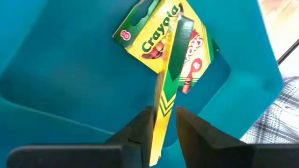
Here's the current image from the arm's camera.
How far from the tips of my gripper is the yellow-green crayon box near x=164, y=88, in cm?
2.5 centimetres

